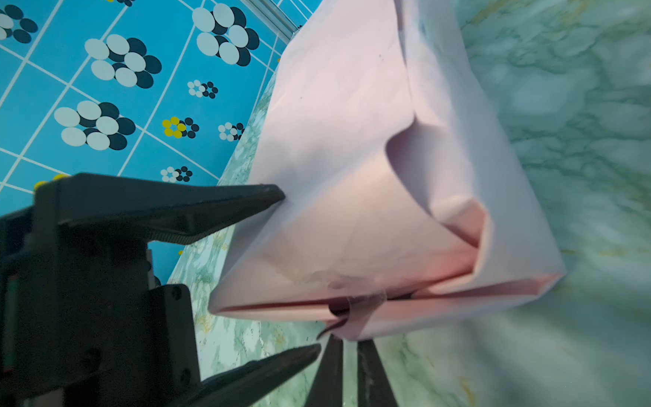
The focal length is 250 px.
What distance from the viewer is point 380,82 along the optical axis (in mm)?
91

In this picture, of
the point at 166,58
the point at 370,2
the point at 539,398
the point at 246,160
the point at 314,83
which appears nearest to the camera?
the point at 539,398

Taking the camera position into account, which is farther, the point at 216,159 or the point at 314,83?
the point at 216,159

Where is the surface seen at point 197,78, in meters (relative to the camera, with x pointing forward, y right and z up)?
(0.634, -0.308, 0.287)

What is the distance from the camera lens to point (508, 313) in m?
0.098

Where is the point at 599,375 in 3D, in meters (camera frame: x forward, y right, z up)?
(0.073, 0.090, -0.053)

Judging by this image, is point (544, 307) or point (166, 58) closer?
point (544, 307)

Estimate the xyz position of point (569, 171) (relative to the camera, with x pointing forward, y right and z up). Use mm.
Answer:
(98, 106, 13)

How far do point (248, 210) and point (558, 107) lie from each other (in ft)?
0.522

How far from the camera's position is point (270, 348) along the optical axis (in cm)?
21.7

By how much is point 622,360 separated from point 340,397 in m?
0.090

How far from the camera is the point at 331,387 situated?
2.67 inches

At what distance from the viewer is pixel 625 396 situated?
6.8cm

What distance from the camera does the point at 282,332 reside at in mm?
214

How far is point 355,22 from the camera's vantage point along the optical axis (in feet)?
0.445

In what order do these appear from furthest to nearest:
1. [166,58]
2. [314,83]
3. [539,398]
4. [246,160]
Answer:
1. [166,58]
2. [246,160]
3. [314,83]
4. [539,398]

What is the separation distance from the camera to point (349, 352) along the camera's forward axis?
0.260 ft

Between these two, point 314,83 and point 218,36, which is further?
point 218,36

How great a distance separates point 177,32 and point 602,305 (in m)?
0.785

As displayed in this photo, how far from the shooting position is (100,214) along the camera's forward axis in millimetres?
97

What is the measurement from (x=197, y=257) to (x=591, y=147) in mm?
555

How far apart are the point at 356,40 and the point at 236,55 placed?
651 millimetres
